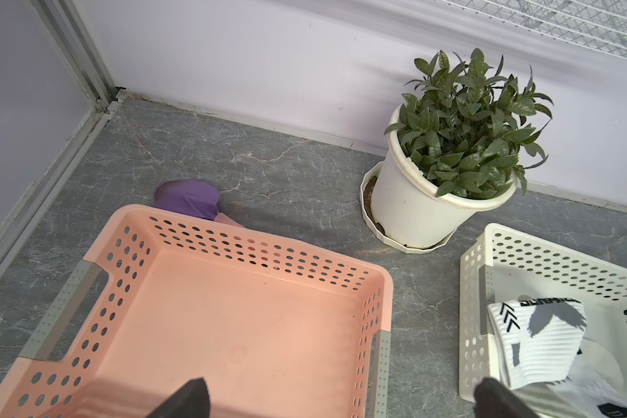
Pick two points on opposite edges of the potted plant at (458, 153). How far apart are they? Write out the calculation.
Real span ≈ 16.4 cm
Opposite edges: (389, 124), (525, 181)
Apparent span = √((525 − 389)² + (181 − 124)²) = 147 px
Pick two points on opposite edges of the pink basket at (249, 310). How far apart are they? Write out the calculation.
Real span ≈ 30.3 cm
Opposite edges: (29, 340), (388, 365)
Apparent span = √((388 − 29)² + (365 − 340)²) = 360 px
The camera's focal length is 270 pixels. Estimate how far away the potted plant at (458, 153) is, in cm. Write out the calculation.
Depth = focal length × real span ÷ apparent span = 270 × 16.4 ÷ 147 = 30.1 cm
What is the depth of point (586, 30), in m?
0.240
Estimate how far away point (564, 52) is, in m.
0.383
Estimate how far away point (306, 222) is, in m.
0.414
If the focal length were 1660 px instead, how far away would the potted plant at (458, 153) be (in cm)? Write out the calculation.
Depth = focal length × real span ÷ apparent span = 1660 × 16.4 ÷ 147 = 185.2 cm
